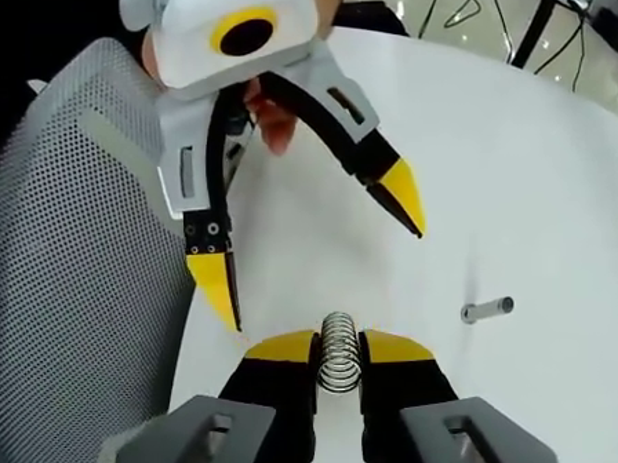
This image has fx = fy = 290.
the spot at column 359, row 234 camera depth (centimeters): 23.5
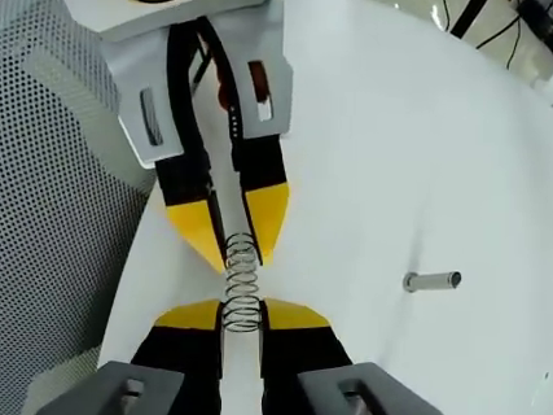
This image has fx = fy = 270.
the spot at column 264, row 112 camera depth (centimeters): 11.1
